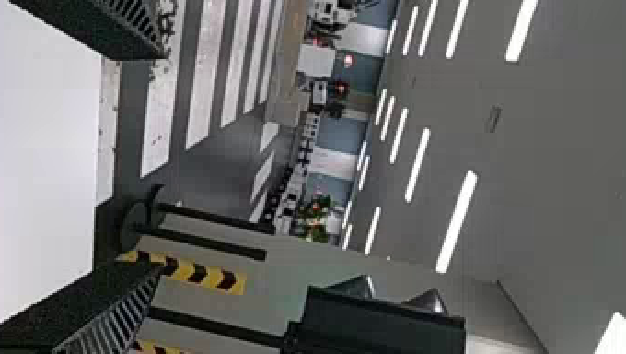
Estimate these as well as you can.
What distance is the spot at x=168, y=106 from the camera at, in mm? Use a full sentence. Measured from the camera, the spot at x=168, y=106 is 2683mm away.
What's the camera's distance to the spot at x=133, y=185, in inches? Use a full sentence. Relative to the camera, the spot at x=133, y=185 sits at a depth of 96.4in.
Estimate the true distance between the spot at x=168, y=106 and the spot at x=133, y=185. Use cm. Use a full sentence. The segment joining the spot at x=168, y=106 and the spot at x=133, y=185 has a length of 59.8cm.
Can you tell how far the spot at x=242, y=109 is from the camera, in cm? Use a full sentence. The estimated depth of the spot at x=242, y=109 from the camera is 487.3cm.
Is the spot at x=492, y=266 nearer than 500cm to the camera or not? Yes.
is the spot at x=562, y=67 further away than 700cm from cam No.
